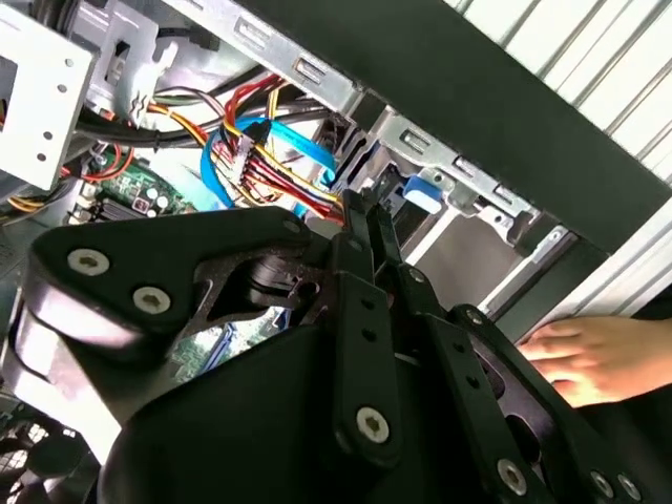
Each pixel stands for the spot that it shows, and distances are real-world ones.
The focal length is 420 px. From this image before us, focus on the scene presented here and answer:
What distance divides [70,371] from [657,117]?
1.372 ft

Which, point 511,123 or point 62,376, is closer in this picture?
point 62,376

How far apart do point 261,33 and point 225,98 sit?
17.7cm

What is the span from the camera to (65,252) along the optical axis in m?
0.068

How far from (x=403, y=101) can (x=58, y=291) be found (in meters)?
0.123

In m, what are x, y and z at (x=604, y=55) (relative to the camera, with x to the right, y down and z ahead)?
(0.200, -0.145, 0.305)

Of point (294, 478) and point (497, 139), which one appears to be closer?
point (294, 478)

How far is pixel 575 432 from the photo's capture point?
0.295 feet

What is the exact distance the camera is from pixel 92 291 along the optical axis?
6.4cm

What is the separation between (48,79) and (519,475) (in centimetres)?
18.3

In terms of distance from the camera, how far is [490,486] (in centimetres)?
6.2

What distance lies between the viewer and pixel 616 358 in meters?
0.401

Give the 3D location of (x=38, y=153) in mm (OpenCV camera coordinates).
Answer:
(-116, -38, 160)

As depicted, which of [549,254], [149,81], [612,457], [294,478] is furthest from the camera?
[149,81]

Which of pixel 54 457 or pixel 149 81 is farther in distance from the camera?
pixel 54 457

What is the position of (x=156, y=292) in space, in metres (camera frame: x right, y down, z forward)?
(-0.030, 0.007, 0.071)

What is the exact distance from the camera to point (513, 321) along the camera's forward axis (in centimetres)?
19.9

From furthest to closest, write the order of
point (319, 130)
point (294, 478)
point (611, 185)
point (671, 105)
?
point (671, 105)
point (319, 130)
point (611, 185)
point (294, 478)

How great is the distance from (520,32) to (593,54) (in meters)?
0.061

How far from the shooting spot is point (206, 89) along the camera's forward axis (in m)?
0.301

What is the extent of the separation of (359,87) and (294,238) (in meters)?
0.068

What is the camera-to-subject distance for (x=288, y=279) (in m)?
0.111

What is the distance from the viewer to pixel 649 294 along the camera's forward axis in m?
0.415
